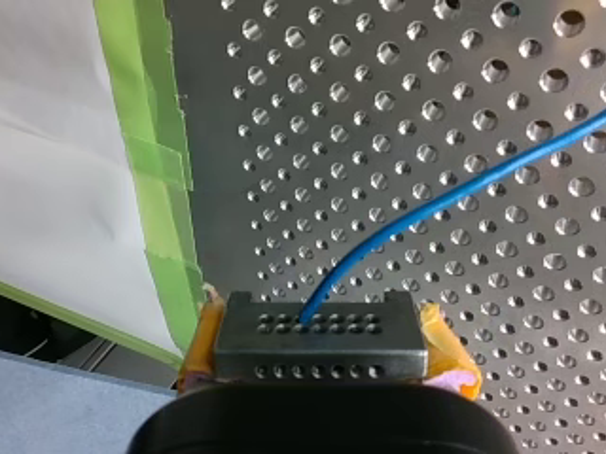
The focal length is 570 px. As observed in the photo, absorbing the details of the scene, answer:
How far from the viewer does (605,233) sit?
0.745 ft

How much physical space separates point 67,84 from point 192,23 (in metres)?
0.107

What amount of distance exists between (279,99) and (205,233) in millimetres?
114

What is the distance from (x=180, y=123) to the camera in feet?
0.970

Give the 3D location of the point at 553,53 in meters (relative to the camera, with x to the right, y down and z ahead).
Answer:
(0.085, -0.059, 0.195)

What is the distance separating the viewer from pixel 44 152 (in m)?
0.378

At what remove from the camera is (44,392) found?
1.675ft

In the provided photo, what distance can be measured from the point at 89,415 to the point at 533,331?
15.73 inches

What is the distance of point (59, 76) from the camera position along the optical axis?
0.320m

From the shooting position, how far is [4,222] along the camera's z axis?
0.471 m

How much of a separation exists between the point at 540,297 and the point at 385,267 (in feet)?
0.246

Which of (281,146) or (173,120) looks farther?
(173,120)

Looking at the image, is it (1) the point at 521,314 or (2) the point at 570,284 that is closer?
(2) the point at 570,284

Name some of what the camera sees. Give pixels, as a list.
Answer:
- blue cable (493,173)

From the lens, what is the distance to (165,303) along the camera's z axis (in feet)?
1.374

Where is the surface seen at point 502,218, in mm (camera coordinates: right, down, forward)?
(85, -4, 244)

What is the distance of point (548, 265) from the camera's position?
249mm

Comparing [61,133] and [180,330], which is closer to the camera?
[61,133]
